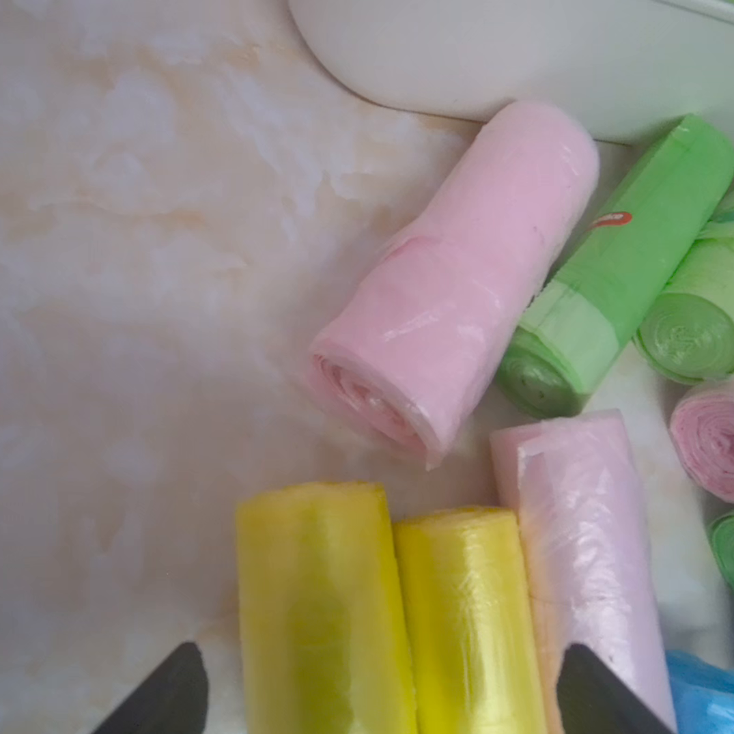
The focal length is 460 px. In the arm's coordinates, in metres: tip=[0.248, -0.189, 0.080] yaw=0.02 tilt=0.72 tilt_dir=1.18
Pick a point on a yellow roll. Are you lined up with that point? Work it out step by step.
Yellow roll: pixel (325, 646)
Spot straight below the gripper: (342, 626)
Offset right in the image ≈ -0.005 m
Offset up in the image ≈ -0.005 m
Image right, in the arm's axes = (cos(yaw), sin(yaw)) = (cos(0.02), sin(0.02)) = (1.000, 0.020)
Image up, in the arm's axes = (-sin(yaw), cos(yaw)) = (-0.020, 1.000)
Move = offset right × image right + offset up × image up = -0.005 × (1.000, 0.020) + (-0.005) × (-0.020, 1.000) = (-0.005, -0.005) m
New position = tip + move = (0.248, -0.189) + (-0.005, -0.005) = (0.243, -0.194) m
Distance to move = √((-0.005)² + (-0.005)²) = 0.007 m
Lined up (within 0.02 m)? 0.007 < 0.02, so yes
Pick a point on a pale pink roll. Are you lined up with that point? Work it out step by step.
Pale pink roll: pixel (407, 354)
Spot straight below the gripper: (342, 626)
Offset right in the image ≈ 0.017 m
Offset up in the image ≈ 0.073 m
Image right, in the arm's axes = (cos(yaw), sin(yaw)) = (cos(0.02), sin(0.02)) = (1.000, 0.020)
Image up, in the arm's axes = (-sin(yaw), cos(yaw)) = (-0.020, 1.000)
Move = offset right × image right + offset up × image up = 0.017 × (1.000, 0.020) + 0.073 × (-0.020, 1.000) = (0.016, 0.073) m
New position = tip + move = (0.248, -0.189) + (0.016, 0.073) = (0.264, -0.116) m
Distance to move = √(0.016² + 0.073²) = 0.075 m
Lined up (within 0.02 m)? 0.075 ≥ 0.02, so no
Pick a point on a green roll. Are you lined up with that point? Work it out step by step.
Green roll: pixel (580, 322)
Spot straight below the gripper: (342, 626)
Offset right in the image ≈ 0.089 m
Offset up in the image ≈ 0.091 m
Image right, in the arm's axes = (cos(yaw), sin(yaw)) = (cos(0.02), sin(0.02)) = (1.000, 0.020)
Image up, in the arm's axes = (-sin(yaw), cos(yaw)) = (-0.020, 1.000)
Move = offset right × image right + offset up × image up = 0.089 × (1.000, 0.020) + 0.091 × (-0.020, 1.000) = (0.087, 0.093) m
New position = tip + move = (0.248, -0.189) + (0.087, 0.093) = (0.335, -0.096) m
Distance to move = √(0.087² + 0.093²) = 0.127 m
Lined up (within 0.02 m)? 0.127 ≥ 0.02, so no
